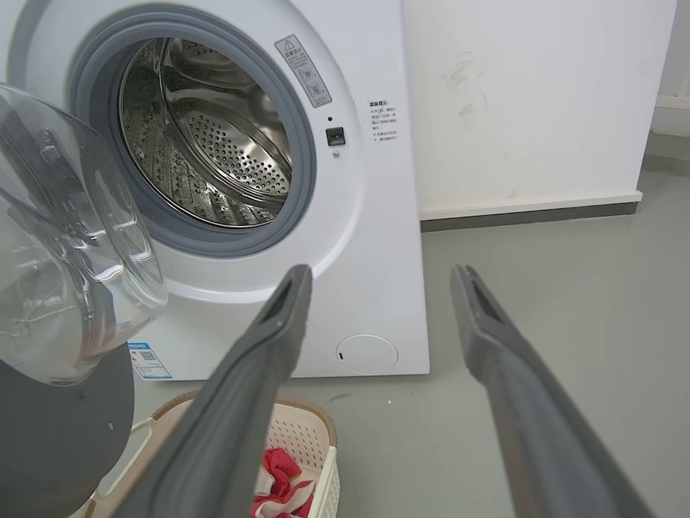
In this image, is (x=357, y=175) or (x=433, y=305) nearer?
(x=357, y=175)

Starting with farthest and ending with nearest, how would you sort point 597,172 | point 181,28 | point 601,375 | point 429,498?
1. point 597,172
2. point 601,375
3. point 429,498
4. point 181,28

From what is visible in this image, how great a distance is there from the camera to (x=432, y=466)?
0.561m

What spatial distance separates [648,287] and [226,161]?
1057 millimetres

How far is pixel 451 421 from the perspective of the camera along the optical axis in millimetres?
614

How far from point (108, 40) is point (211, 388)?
1.742ft

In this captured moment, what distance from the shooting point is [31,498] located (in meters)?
0.217

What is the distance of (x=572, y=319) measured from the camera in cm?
74.3

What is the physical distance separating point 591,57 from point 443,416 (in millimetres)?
912

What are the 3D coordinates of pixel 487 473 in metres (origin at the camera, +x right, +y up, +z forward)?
(0.220, -0.332, 0.534)

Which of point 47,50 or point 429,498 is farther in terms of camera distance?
point 429,498

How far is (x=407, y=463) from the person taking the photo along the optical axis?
57.3 centimetres

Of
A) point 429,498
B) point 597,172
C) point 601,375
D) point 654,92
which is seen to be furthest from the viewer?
point 597,172

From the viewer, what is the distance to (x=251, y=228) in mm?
607

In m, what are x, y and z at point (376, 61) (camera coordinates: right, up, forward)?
(0.034, 0.216, 0.384)

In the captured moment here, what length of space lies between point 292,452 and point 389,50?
1.938ft

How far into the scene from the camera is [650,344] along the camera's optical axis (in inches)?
25.49

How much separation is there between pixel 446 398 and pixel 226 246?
0.476m

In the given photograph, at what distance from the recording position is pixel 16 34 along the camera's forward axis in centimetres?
43.7

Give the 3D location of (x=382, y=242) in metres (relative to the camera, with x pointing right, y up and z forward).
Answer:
(0.053, 0.024, 0.511)

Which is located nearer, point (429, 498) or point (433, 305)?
point (429, 498)

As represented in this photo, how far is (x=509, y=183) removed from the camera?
1021 mm

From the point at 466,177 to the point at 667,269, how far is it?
0.561m
